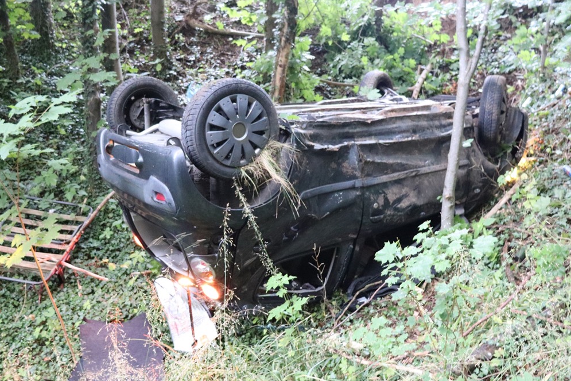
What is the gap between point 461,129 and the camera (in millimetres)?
4103

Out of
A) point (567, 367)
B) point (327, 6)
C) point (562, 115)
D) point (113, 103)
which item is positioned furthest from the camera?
point (327, 6)

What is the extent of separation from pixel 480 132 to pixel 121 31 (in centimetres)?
790

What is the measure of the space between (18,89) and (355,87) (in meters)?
5.66

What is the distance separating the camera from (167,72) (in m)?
8.96

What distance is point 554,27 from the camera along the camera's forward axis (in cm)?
715

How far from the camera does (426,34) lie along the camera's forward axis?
962 cm

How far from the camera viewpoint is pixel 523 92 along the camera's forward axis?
7214 mm

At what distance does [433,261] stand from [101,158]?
8.67 feet

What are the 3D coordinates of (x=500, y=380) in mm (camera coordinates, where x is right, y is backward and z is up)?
(1171, -2617, -1033)

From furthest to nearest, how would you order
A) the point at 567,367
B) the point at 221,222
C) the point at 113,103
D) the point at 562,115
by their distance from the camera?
the point at 562,115
the point at 113,103
the point at 221,222
the point at 567,367

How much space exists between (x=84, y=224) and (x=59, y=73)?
4.35m

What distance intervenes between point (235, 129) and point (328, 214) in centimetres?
106

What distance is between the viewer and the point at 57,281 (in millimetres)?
5493

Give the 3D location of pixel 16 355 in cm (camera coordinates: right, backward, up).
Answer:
(-248, -460, -152)

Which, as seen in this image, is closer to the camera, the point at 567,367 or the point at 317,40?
the point at 567,367

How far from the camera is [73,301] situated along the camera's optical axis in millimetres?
5239

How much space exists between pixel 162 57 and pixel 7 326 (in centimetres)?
552

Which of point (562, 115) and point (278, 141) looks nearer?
point (278, 141)

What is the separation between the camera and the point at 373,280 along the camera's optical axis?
444 cm

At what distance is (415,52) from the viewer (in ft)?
31.4

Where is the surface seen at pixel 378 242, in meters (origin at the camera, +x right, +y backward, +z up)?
(0.90, -4.64, -0.50)

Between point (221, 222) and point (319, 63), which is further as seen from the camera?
point (319, 63)
